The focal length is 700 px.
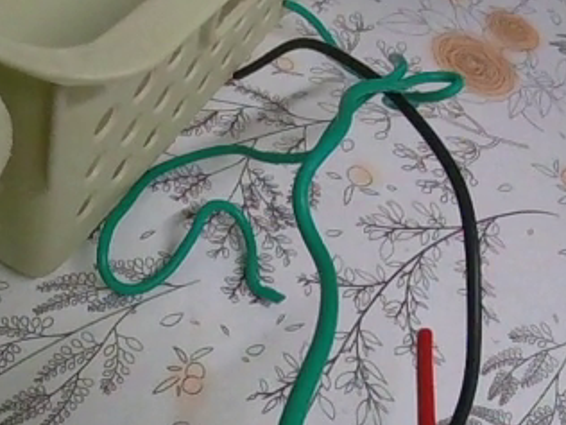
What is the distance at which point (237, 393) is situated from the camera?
0.18m

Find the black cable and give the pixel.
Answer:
(468,221)

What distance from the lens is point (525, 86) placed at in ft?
0.98

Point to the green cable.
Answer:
[310, 248]

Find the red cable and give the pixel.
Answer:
[425, 400]

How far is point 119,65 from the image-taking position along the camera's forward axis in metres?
0.12

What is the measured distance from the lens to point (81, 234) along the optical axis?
0.18 meters

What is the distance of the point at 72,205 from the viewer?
0.16m

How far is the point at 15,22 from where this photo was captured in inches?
8.92

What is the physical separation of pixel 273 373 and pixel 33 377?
60 millimetres

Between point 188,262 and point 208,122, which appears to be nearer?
point 188,262

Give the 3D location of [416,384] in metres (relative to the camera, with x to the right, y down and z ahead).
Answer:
(0.037, 0.048, 0.195)

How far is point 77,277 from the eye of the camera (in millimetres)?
183

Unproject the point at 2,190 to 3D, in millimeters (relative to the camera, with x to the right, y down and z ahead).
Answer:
(-59, -4, 146)

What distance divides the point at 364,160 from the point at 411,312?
0.194ft

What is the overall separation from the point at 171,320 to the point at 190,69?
0.07 m

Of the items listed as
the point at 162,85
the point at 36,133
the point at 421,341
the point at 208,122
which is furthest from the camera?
the point at 208,122

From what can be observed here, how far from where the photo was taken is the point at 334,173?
0.23 meters

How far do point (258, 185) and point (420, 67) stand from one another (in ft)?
0.34

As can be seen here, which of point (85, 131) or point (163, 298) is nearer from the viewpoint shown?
point (85, 131)
